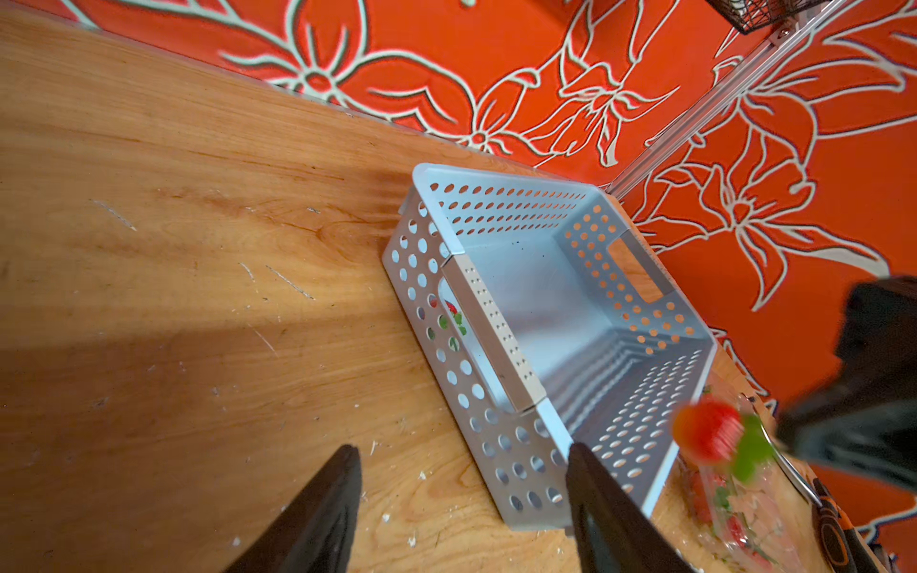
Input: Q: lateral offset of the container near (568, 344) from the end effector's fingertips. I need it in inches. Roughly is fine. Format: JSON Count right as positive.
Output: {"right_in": 4}
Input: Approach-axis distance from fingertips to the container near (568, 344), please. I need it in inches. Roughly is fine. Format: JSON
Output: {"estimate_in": 8}
